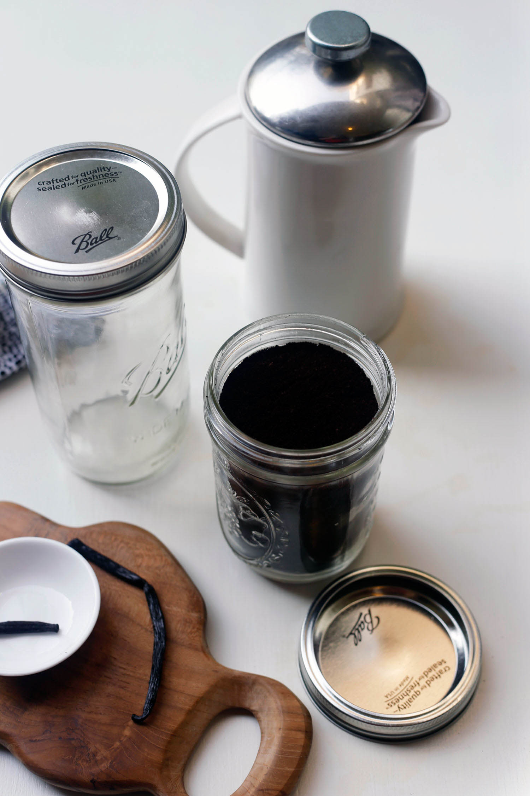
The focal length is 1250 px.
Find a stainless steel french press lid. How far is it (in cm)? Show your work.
Pixel: (335, 84)
Edge pixels: (246, 86), (426, 83)
Apparent size = √((426 − 246)² + (86 − 83)²) = 180 px
Real size ≈ 9.4 cm
Depth = focal length × real size ÷ apparent size = 1250 × 9.4 ÷ 180 = 65.3 cm
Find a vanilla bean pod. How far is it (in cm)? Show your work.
Pixel: (152, 610)
Edge pixels: (80, 539), (154, 703)
Apparent size = √((154 − 80)² + (703 − 539)²) = 180 px
Real size ≈ 9.4 cm
Depth = focal length × real size ÷ apparent size = 1250 × 9.4 ÷ 180 = 65.3 cm
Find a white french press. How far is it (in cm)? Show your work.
Pixel: (323, 171)
Edge pixels: (307, 310), (342, 11)
Apparent size = √((342 − 307)² + (310 − 11)²) = 301 px
Real size ≈ 16.1 cm
Depth = focal length × real size ÷ apparent size = 1250 × 16.1 ÷ 301 = 66.9 cm
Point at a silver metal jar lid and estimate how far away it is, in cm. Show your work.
Pixel: (390, 653)
Edge pixels: (302, 628), (477, 679)
Apparent size = √((477 − 302)² + (679 − 628)²) = 182 px
Real size ≈ 9.3 cm
Depth = focal length × real size ÷ apparent size = 1250 × 9.3 ÷ 182 = 63.9 cm
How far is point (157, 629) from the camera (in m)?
0.640
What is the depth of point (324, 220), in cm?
68.0
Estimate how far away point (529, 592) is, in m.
0.671
